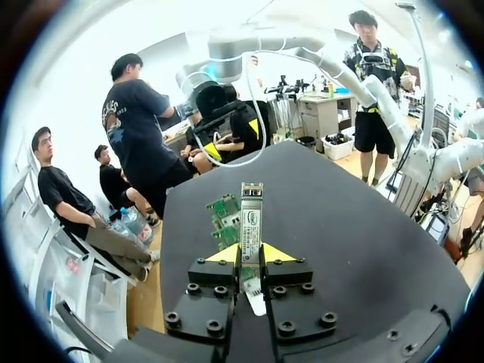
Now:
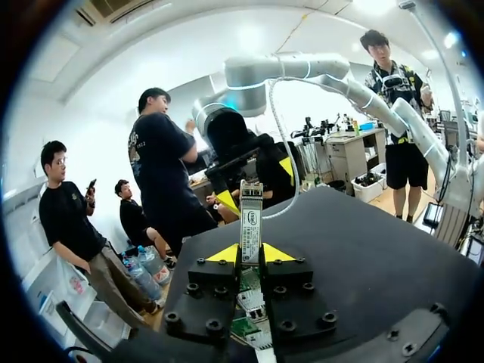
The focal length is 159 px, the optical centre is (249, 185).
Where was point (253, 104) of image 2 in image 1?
[231, 73]
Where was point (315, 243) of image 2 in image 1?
[279, 186]
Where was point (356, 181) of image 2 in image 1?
[326, 139]
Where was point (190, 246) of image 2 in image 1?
[174, 195]
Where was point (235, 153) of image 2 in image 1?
[216, 115]
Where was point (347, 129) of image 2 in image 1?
[322, 90]
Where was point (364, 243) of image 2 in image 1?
[320, 189]
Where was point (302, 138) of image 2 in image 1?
[275, 93]
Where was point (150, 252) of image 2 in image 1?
[133, 212]
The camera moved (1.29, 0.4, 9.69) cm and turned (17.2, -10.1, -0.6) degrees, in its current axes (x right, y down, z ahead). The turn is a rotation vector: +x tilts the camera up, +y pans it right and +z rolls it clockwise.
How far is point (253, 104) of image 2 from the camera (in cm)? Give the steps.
In image 1: (231, 73)
Lens distortion: too large to triangulate
Depth: about 36.9 cm
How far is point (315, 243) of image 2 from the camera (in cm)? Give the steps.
In image 1: (279, 186)
Lens distortion: too large to triangulate
Depth: about 38.1 cm
